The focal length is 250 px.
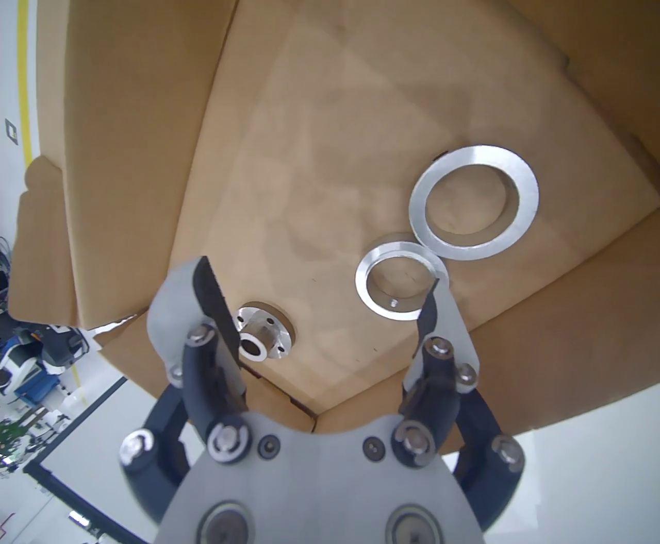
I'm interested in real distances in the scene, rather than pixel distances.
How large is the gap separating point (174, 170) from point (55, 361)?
10.279ft

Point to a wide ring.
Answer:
[522,202]

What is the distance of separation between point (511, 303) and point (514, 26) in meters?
0.120

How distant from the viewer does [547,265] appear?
112 mm

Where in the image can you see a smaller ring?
(364, 281)

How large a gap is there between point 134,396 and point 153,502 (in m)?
0.668

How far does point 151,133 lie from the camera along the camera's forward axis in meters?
0.121

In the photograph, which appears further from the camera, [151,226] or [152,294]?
[152,294]

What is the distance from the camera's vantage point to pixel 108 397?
1.723 feet

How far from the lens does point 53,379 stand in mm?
3483

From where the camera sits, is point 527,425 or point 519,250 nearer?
point 527,425

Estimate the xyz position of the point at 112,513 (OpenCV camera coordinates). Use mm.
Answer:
(-401, 459, 417)

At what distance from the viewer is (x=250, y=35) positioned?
0.109 m

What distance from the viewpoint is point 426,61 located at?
0.303 ft

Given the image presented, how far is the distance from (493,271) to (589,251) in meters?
0.040

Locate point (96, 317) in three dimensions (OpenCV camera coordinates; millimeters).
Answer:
(-183, 34, 193)

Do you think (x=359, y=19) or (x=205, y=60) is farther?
(x=205, y=60)

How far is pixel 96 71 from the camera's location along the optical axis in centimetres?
8.6

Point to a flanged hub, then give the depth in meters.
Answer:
(260, 336), 0.188 meters

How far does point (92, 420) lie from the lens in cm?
48.3
